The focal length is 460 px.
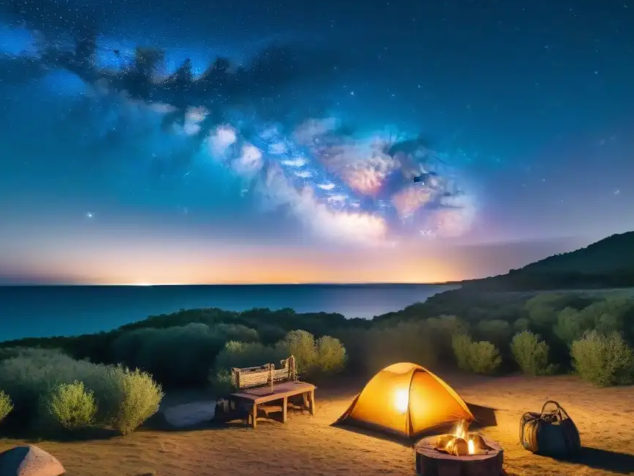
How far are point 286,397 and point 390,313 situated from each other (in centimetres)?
2421

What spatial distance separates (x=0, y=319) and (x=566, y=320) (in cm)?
8027

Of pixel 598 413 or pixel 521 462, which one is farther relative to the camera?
pixel 598 413

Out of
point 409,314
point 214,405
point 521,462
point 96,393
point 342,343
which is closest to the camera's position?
point 521,462

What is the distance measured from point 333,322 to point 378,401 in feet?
52.7

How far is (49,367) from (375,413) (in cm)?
709

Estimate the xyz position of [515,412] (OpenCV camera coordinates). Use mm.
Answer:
(4565, 4009, 10445)

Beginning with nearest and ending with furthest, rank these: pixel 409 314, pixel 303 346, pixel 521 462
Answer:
pixel 521 462
pixel 303 346
pixel 409 314

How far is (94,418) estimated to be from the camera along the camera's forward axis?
28.3 feet

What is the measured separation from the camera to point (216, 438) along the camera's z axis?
8593mm

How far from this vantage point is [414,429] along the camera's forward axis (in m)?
8.67

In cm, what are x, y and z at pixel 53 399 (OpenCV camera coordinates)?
(-473, 290, 817)

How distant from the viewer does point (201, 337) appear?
16.5m

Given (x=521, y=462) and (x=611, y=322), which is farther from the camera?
(x=611, y=322)

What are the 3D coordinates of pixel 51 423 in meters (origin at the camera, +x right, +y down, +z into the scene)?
(-4.76, 3.33, 8.14)

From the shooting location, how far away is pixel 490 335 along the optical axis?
58.3ft

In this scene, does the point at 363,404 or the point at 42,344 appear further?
the point at 42,344

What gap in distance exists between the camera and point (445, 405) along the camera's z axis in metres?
9.23

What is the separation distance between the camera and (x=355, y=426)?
9562 millimetres

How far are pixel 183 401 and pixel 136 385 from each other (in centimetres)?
370

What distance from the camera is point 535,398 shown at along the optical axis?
11678 millimetres

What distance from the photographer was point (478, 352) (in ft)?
50.1

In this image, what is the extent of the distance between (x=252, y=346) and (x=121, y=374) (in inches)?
235
